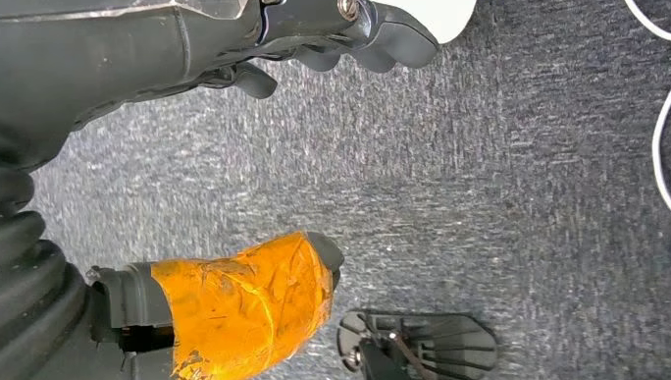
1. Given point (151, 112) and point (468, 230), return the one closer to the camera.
point (468, 230)
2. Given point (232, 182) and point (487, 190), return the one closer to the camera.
point (487, 190)
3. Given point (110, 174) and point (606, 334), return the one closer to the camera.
point (606, 334)
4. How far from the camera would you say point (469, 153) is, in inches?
27.4
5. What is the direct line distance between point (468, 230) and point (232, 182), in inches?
18.9
